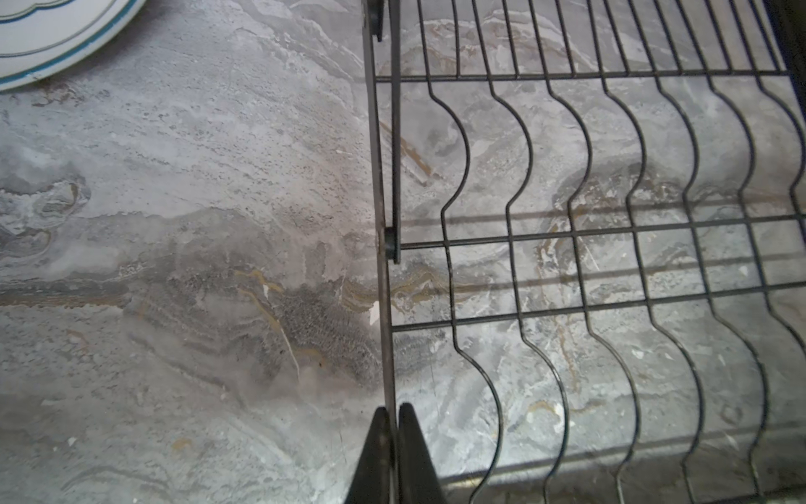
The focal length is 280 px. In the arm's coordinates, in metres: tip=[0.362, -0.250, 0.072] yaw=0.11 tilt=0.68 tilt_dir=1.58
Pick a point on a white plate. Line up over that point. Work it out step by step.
White plate: pixel (85, 22)
Where the gripper would land: (382, 386)
Error right in the image ≈ -0.185 m
Error up in the image ≈ 0.202 m
Image right, in the arm's axes = (cos(yaw), sin(yaw)) = (cos(0.11), sin(0.11)) = (0.994, 0.110)
Image up, in the arm's axes = (-sin(yaw), cos(yaw)) = (-0.110, 0.994)
Move = error right × image right + error up × image up = -0.185 × (0.994, 0.110) + 0.202 × (-0.110, 0.994) = (-0.206, 0.180) m
Goal = tip + move = (0.362, -0.250) + (-0.206, 0.180) = (0.156, -0.070) m
Distance to move = √((-0.206)² + 0.180²) = 0.274 m
Lined up before moving (within 0.02 m)? 0.274 ≥ 0.02, so no
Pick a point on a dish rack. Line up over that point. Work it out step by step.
Dish rack: pixel (625, 49)
Where the gripper would land: (382, 386)
Error right in the image ≈ 0.173 m
Error up in the image ≈ 0.210 m
Image right, in the arm's axes = (cos(yaw), sin(yaw)) = (cos(0.11), sin(0.11)) = (0.994, 0.110)
Image up, in the arm's axes = (-sin(yaw), cos(yaw)) = (-0.110, 0.994)
Move = error right × image right + error up × image up = 0.173 × (0.994, 0.110) + 0.210 × (-0.110, 0.994) = (0.149, 0.228) m
Goal = tip + move = (0.362, -0.250) + (0.149, 0.228) = (0.511, -0.022) m
Distance to move = √(0.149² + 0.228²) = 0.272 m
Lined up before moving (within 0.02 m)? 0.272 ≥ 0.02, so no
